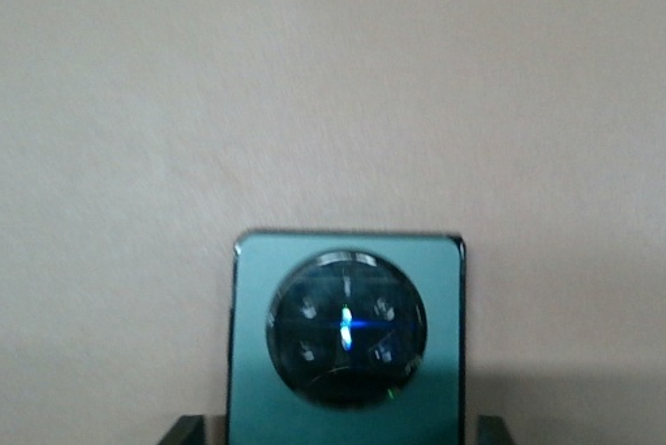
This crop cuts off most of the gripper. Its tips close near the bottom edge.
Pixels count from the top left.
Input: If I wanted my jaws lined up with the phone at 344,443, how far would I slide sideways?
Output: That's 0.003 m to the right.
